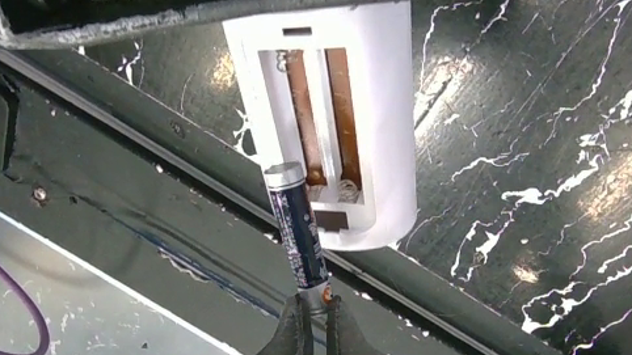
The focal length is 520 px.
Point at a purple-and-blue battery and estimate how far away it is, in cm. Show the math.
Position in the image: (285, 178)
Endpoints: (280, 164), (321, 309)
Size in pixels = √((321 − 280)² + (309 − 164)²) = 151 px
Actual size ≈ 3.9 cm
Depth = focal length × actual size / size in pixels = 520 × 3.9 / 151 = 13.4 cm
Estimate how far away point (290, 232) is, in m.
0.130
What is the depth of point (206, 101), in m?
0.307
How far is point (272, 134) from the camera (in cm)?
13.5
